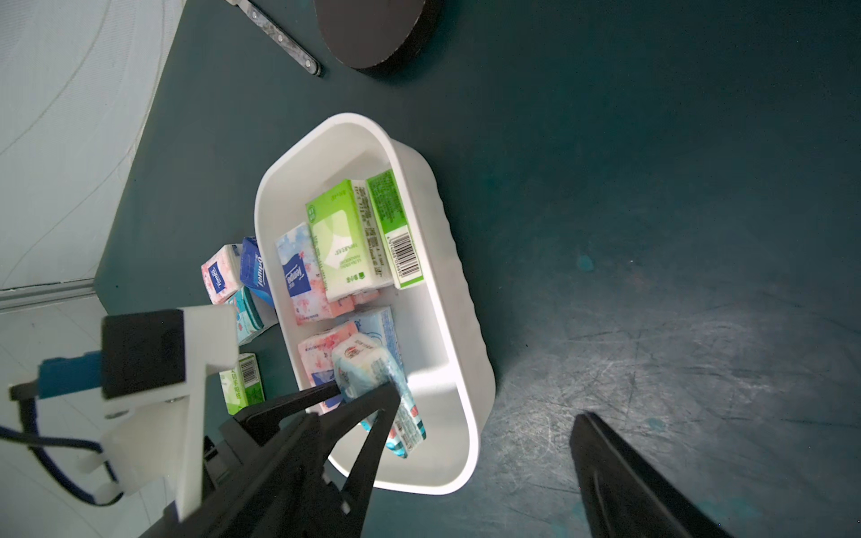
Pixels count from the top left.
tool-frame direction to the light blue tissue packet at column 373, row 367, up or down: down
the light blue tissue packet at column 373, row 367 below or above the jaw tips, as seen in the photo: above
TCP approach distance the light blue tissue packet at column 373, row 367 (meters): 0.094
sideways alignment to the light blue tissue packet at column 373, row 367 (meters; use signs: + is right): -0.048
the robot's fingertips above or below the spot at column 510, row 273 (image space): below
